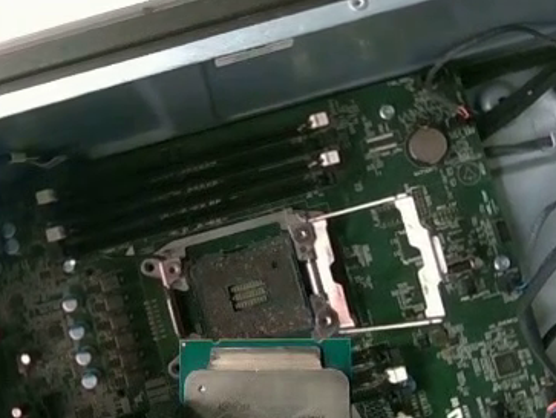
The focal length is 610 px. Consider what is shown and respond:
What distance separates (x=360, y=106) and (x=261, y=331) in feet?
0.43

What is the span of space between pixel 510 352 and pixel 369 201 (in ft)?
0.36

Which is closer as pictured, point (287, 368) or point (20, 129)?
point (287, 368)

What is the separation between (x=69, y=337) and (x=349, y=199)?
0.17m

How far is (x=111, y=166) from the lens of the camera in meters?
0.33

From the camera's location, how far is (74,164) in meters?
0.32

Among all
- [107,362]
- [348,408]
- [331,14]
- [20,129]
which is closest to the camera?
[348,408]

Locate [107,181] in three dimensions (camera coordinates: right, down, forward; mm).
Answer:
(-92, -15, 324)

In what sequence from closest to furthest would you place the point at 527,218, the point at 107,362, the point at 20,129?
1. the point at 20,129
2. the point at 107,362
3. the point at 527,218

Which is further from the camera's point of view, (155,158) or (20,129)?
(155,158)

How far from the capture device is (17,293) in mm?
318

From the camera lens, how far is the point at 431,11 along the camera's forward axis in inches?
9.19

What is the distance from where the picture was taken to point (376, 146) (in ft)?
1.09

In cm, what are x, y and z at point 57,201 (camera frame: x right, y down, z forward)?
(-11.7, -0.4, 31.4)

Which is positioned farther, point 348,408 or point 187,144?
point 187,144

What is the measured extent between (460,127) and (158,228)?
17.2 centimetres

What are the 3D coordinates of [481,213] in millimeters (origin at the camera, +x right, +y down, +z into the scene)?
(109, 2, 335)

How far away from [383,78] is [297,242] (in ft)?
0.33

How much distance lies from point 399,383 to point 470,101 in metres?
0.16

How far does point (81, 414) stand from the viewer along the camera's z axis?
1.038 ft

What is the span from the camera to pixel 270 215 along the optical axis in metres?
0.33

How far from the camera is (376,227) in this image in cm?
33.1

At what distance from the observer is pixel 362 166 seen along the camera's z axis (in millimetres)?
332
